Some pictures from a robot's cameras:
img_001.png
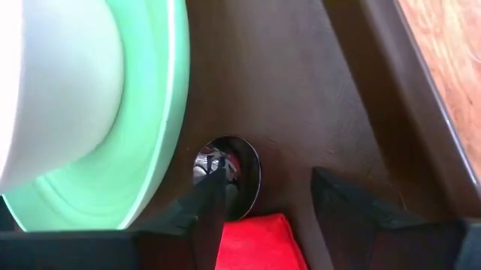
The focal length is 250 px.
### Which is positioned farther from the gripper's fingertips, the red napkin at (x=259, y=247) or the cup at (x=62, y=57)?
The cup

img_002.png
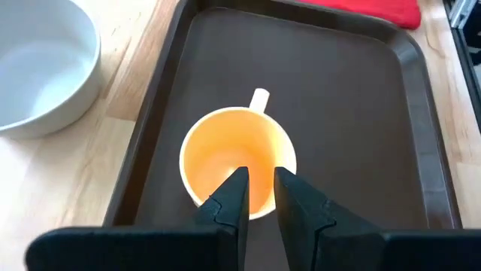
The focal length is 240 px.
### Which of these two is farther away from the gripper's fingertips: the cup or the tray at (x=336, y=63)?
The tray

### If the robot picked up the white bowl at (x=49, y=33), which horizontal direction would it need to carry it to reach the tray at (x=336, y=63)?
Right

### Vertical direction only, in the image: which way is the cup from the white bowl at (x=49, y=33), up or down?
Down

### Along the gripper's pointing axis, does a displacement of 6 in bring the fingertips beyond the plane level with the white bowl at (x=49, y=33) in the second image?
No

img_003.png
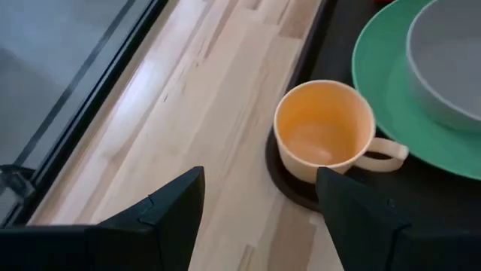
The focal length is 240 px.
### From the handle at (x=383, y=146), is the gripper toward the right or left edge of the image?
Left

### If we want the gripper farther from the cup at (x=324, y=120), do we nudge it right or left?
Left

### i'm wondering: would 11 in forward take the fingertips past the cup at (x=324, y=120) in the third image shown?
Yes

